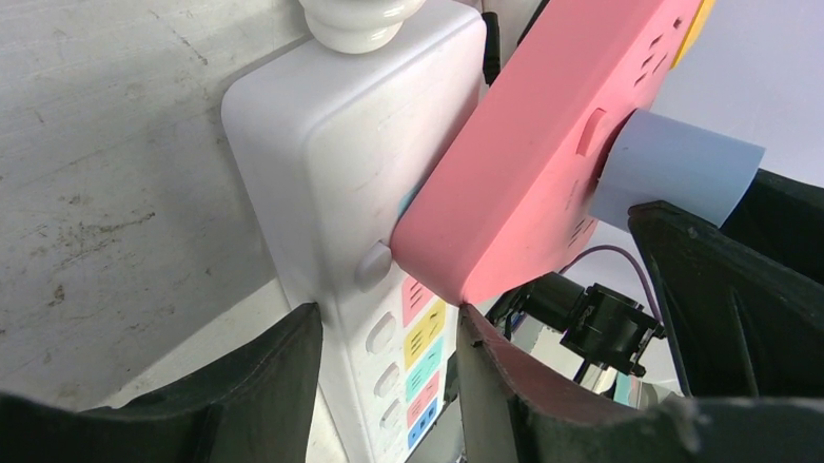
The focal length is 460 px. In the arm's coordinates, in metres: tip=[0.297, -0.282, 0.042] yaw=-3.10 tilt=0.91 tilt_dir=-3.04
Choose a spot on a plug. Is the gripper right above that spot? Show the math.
Plug: pixel (684, 170)
Spot straight below the gripper: (366, 298)
Gap right in the image ~ 0.087 m
Gap up in the image ~ 0.030 m
Image right, in the arm's axes = (cos(yaw), sin(yaw)) = (cos(-3.10), sin(-3.10)) = (-0.999, -0.042)
Image up, in the arm's axes = (-sin(yaw), cos(yaw)) = (0.042, -0.999)
Move = gap right * image right + gap up * image up = 0.087 * (-0.999, -0.042) + 0.030 * (0.042, -0.999) = (-0.086, -0.034) m
New position = tip + move = (0.297, -0.282) + (-0.086, -0.034) = (0.211, -0.316) m
Distance to move = sqrt((-0.086)**2 + (-0.034)**2) = 0.092 m
Lined up (within 0.02 m)? 0.092 >= 0.02, so no
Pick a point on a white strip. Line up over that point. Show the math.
White strip: pixel (315, 157)
Spot straight below the gripper: (366, 298)
Gap right in the image ~ -0.011 m
Gap up in the image ~ 0.063 m
Image right, in the arm's axes = (cos(yaw), sin(yaw)) = (cos(-3.10), sin(-3.10)) = (-0.999, -0.042)
Image up, in the arm's axes = (-sin(yaw), cos(yaw)) = (0.042, -0.999)
Move = gap right * image right + gap up * image up = -0.011 * (-0.999, -0.042) + 0.063 * (0.042, -0.999) = (0.014, -0.062) m
New position = tip + move = (0.297, -0.282) + (0.014, -0.062) = (0.311, -0.344) m
Distance to move = sqrt(0.014**2 + (-0.062)**2) = 0.064 m
Lined up to begin with (within 0.02 m)? 0.064 >= 0.02, so no
